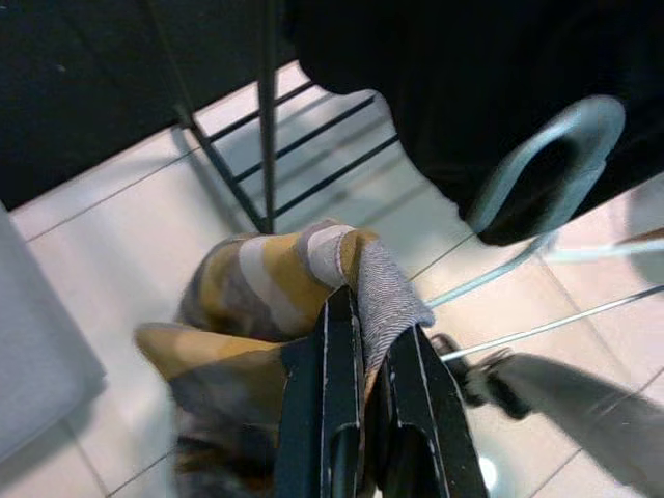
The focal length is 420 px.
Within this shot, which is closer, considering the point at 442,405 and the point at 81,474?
the point at 442,405

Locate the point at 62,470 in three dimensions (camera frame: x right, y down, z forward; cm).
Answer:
(-53.3, 43.3, 81.1)

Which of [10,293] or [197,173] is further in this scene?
[197,173]

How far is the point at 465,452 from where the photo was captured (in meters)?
0.065

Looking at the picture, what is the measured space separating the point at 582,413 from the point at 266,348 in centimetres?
53.1

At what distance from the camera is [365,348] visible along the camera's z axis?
0.080m

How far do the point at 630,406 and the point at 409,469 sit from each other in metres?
0.531

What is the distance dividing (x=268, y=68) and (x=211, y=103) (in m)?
0.666

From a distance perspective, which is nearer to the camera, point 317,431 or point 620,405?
point 317,431

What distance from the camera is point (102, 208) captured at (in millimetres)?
920

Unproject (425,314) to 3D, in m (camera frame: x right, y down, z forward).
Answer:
(0.017, 0.013, 0.082)

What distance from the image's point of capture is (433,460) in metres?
0.063

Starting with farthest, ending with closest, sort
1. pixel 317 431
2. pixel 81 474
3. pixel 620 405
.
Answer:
1. pixel 81 474
2. pixel 620 405
3. pixel 317 431

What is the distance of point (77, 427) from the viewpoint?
830 mm

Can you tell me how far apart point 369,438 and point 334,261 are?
45 millimetres

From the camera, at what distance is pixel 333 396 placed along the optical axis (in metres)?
0.070

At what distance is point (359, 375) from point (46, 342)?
69.6 centimetres

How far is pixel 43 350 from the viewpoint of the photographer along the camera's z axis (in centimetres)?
60.2

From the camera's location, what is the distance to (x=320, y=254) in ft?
0.370

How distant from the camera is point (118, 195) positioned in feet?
3.057

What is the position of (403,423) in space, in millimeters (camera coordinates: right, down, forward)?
(11, 28, 66)

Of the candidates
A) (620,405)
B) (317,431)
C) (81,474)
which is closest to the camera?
(317,431)

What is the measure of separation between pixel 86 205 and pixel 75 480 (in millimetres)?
556
